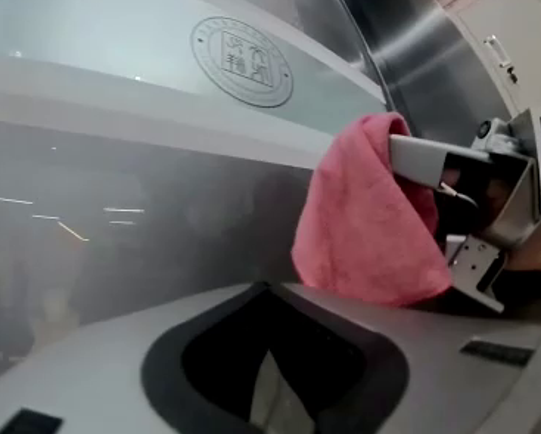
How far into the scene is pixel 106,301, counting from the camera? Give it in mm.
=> It's about 106 mm away.
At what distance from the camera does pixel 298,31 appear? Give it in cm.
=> Looks like 25.5 cm.
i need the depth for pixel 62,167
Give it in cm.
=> 9.1 cm.
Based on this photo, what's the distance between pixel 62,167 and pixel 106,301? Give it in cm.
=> Around 7.9 cm, point to point.
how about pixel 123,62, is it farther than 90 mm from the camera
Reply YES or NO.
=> YES
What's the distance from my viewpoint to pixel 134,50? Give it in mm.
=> I'd say 119 mm.
